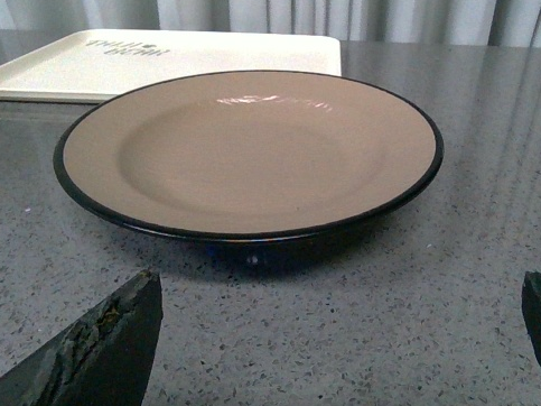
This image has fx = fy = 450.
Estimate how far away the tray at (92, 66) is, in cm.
51.4
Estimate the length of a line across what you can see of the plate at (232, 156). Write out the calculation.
True size ≈ 20.8 cm
Edge pixels: (54, 156), (441, 156)
Size in pixels = 441 - 54 = 387 px
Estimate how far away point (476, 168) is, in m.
0.338
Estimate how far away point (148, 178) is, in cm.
27.1
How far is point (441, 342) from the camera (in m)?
0.196
